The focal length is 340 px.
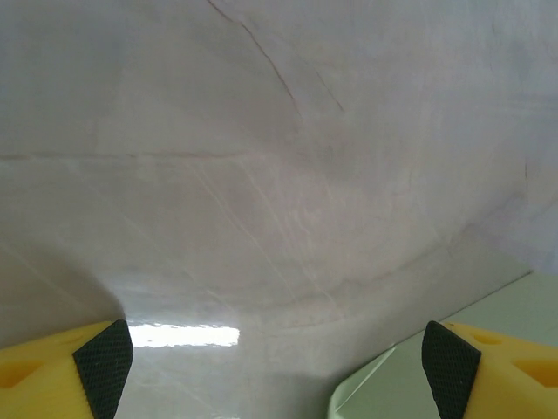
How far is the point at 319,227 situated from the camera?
121 millimetres

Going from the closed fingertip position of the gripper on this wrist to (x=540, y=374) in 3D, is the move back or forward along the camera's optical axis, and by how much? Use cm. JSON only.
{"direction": "back", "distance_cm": 2.2}

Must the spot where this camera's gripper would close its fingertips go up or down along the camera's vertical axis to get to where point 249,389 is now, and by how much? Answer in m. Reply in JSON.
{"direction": "down", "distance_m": 0.033}

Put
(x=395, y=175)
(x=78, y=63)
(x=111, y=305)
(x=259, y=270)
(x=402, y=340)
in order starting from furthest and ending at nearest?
(x=402, y=340) → (x=395, y=175) → (x=259, y=270) → (x=111, y=305) → (x=78, y=63)

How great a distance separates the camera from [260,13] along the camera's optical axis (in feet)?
0.283

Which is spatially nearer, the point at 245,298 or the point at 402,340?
the point at 245,298

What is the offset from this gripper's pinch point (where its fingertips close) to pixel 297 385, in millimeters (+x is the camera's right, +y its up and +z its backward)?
(9, -39, -52)

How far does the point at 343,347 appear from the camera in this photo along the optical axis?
0.503 feet

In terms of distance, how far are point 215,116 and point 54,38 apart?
0.037 metres

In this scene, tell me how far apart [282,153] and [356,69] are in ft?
0.118

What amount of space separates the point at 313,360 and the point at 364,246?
2.12 inches

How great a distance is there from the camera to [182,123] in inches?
3.35

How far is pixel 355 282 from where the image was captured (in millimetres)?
142

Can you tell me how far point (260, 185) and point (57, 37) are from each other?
0.059 meters

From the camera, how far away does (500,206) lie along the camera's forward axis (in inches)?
7.41

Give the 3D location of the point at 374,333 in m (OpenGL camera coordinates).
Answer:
(0.048, -0.058, -0.163)

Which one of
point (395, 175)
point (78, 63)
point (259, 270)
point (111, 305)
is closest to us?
point (78, 63)

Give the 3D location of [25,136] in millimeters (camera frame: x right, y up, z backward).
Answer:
(-51, 15, -70)

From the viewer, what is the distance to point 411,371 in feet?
0.527

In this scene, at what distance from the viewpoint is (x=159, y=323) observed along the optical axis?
0.329ft

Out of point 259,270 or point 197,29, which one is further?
point 259,270

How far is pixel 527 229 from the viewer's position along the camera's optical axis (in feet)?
0.713

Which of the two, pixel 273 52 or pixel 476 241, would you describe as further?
pixel 476 241

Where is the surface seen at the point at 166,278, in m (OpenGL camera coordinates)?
(-0.031, -0.019, -0.097)

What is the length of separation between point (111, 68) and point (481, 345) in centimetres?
10.1

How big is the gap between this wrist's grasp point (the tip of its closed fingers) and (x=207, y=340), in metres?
0.030

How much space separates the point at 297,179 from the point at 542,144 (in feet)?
0.547
